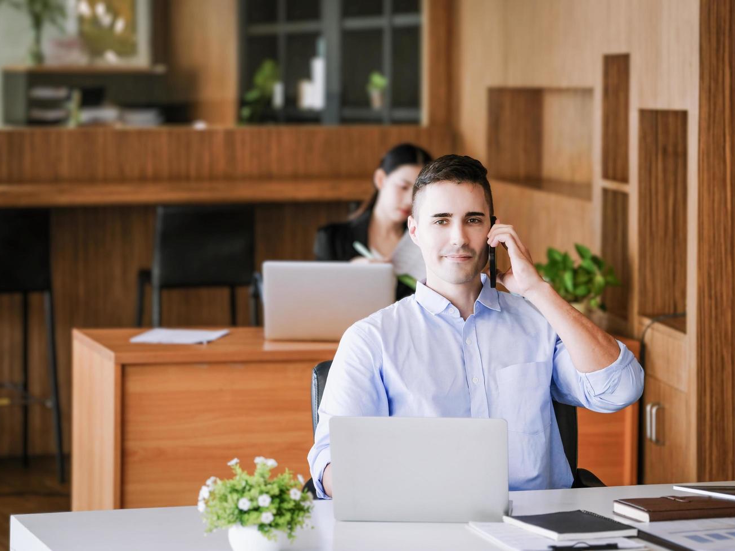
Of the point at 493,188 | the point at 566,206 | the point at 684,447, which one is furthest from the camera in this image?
the point at 493,188

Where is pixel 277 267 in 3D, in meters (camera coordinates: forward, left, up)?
(5.85, 0.27, 0.02)

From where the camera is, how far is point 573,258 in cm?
736

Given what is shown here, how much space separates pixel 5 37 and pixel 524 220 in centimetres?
239

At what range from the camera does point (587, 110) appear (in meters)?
8.04

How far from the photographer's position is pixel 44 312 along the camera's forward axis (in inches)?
342

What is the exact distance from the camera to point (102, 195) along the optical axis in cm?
831

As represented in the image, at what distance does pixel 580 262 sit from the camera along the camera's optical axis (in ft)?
23.7

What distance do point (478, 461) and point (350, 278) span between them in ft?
9.38

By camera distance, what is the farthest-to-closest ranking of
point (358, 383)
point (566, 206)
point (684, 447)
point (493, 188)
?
point (493, 188) > point (566, 206) > point (684, 447) > point (358, 383)

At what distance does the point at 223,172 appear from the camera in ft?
29.7

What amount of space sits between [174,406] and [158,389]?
72 mm

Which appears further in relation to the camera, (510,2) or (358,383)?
(510,2)

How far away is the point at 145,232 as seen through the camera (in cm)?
898

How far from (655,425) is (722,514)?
2.92 metres

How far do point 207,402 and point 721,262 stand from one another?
5.15ft

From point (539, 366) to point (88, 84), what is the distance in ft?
17.7

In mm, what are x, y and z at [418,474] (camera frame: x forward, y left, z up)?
(3041, -78, -308)

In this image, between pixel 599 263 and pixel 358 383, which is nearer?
pixel 358 383

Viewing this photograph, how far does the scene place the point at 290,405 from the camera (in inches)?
234

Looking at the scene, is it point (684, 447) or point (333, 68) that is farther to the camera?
point (333, 68)

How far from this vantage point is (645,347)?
6.19 m

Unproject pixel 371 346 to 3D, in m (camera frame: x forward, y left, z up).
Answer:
(3.78, -0.01, -0.14)
